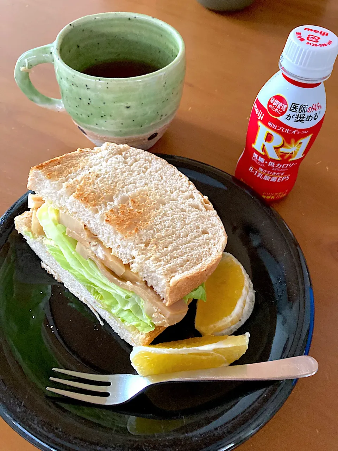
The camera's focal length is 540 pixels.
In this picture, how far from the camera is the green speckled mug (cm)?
33.2 cm.
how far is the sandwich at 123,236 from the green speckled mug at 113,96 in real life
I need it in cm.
8.8 cm.
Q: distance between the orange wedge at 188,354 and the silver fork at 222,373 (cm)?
2.1 cm.
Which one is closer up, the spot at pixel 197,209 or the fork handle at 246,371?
The fork handle at 246,371.
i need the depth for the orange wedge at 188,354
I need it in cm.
28.8 cm.
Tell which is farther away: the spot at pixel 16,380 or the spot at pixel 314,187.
The spot at pixel 314,187.
